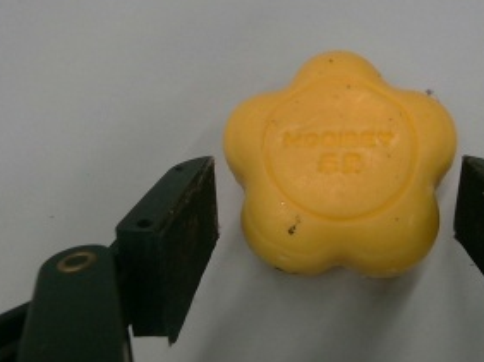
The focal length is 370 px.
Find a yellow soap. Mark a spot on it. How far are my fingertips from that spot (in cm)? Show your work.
Where the fingertips would meet: pixel (328, 184), depth ≈ 11.4 cm
Yellow soap: pixel (340, 141), depth ≈ 9.6 cm
Forward = object depth − fingertip depth = 9.6 − 11.4 = -1.8 cm
Right of the fingertips ≈ 0.2 cm
Down from the fingertips ≈ -1.2 cm
Straight-line distance = √(forward² + right² + down²) = √((-1.8)² + 0.2² + (-1.2)²) = 2.2 cm
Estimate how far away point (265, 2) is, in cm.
15.9
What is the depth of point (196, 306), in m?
0.119
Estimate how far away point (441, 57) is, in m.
0.144
